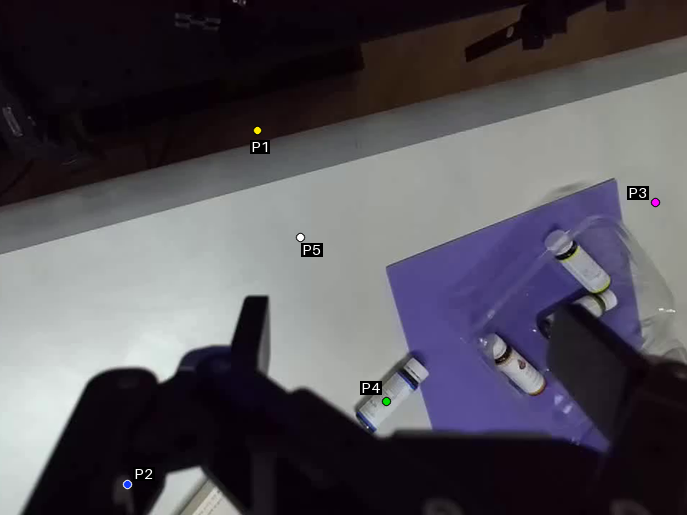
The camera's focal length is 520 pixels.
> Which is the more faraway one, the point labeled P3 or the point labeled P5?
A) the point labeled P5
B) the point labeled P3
B
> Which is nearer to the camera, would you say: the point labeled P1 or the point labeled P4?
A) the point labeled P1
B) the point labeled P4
B
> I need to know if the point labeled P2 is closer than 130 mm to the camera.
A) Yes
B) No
A
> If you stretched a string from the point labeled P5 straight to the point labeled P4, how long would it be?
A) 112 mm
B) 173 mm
B
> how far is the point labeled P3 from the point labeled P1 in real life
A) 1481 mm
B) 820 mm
B
